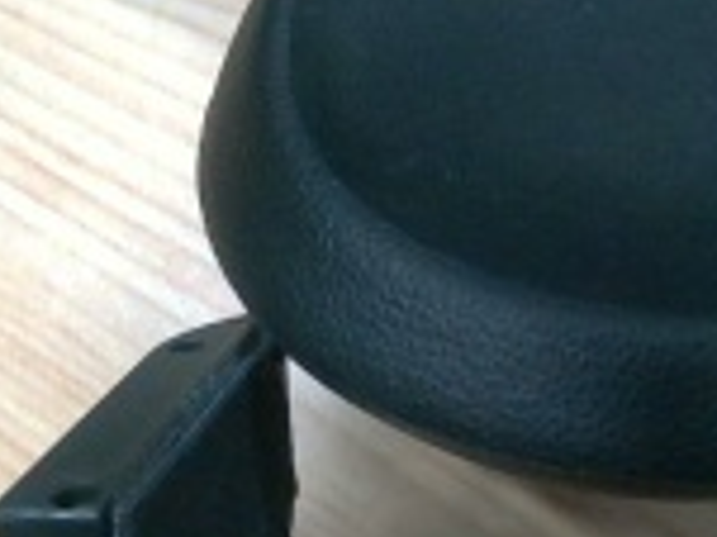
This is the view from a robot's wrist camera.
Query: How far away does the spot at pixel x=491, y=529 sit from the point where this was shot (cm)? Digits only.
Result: 12.0
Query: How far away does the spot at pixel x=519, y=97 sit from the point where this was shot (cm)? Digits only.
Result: 7.8
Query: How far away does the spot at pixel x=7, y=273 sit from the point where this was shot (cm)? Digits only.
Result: 15.2
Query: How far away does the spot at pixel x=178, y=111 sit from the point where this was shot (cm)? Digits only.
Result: 16.5
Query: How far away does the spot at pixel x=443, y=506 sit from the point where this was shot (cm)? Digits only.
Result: 12.2
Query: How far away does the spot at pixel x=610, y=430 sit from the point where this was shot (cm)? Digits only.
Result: 6.2
